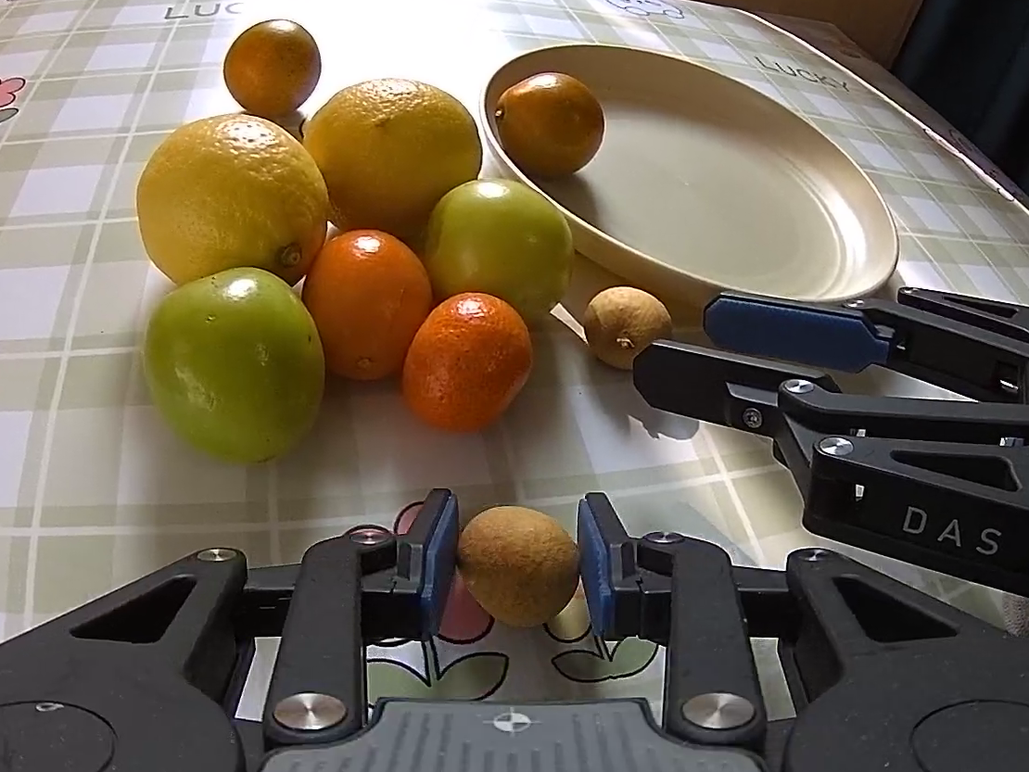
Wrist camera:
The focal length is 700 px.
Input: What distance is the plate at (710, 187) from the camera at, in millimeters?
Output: 313 mm
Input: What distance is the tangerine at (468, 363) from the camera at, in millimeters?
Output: 173 mm
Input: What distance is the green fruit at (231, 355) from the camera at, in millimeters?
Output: 148 mm
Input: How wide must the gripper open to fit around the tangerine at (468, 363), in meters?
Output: 0.030 m
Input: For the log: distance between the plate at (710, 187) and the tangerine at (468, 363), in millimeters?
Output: 192 mm
